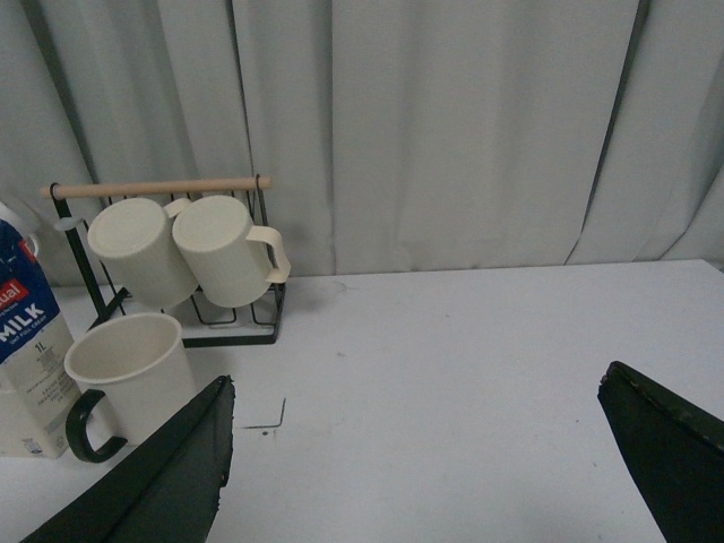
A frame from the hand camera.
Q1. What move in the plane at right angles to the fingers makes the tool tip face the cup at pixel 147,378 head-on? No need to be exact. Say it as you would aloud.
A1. seven inches to the left and seven inches down

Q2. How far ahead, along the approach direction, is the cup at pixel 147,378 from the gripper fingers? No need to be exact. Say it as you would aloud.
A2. eight inches

